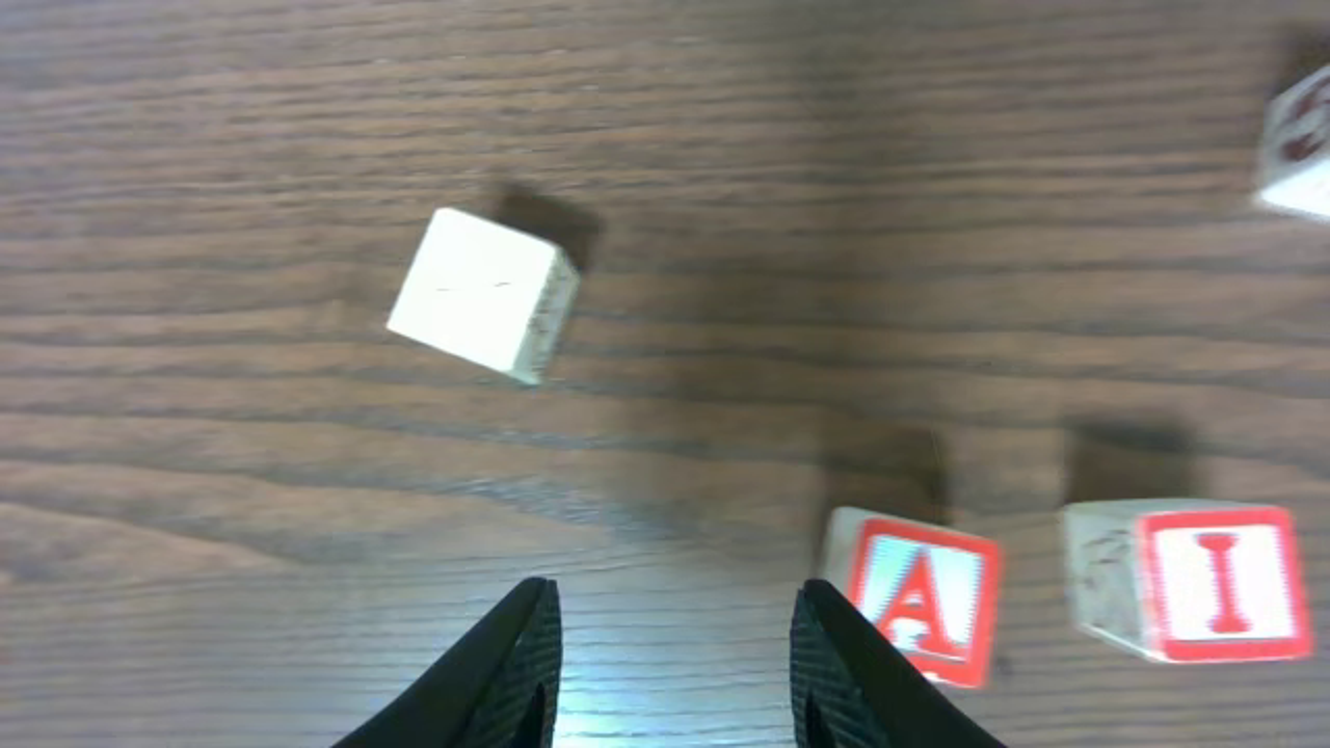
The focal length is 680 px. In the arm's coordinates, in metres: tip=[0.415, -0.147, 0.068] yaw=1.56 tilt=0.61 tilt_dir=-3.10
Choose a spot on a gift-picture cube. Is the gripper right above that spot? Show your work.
Gift-picture cube: at (1295, 144)
Where the gripper would land: (677, 554)
Error right in the image ≈ 0.152 m
Error up in the image ≈ 0.103 m
Image right, in the arm's axes = (cos(yaw), sin(yaw)) = (cos(1.56), sin(1.56)) = (0.011, 1.000)
Image up, in the arm's axes = (-sin(yaw), cos(yaw)) = (-1.000, 0.011)
Move = error right × image right + error up × image up = 0.152 × (0.011, 1.000) + 0.103 × (-1.000, 0.011) = (-0.101, 0.153) m
Goal = tip + move = (0.415, -0.147) + (-0.101, 0.153) = (0.314, 0.006) m
Distance to move = √((-0.101)² + 0.153²) = 0.183 m
Lined up (within 0.02 m)? 0.183 ≥ 0.02, so no
